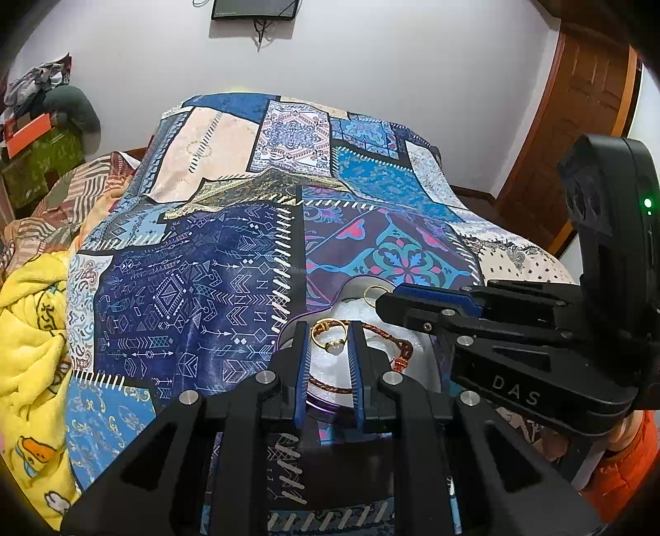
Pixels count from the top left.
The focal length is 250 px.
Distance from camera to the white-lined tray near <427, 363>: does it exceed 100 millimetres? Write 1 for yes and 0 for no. 1
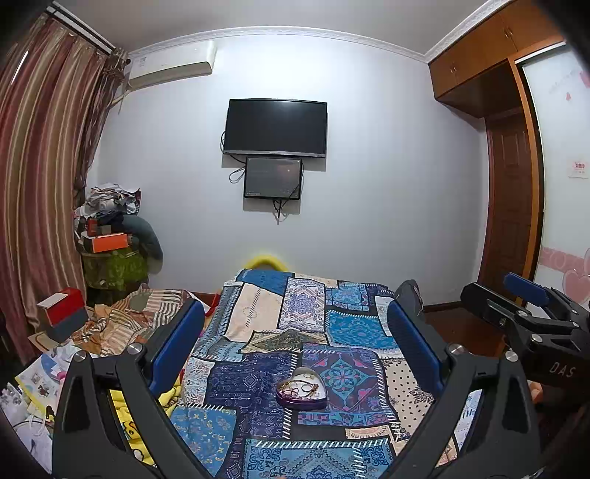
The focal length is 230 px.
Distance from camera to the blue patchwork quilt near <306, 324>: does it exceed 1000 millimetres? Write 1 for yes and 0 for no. 0
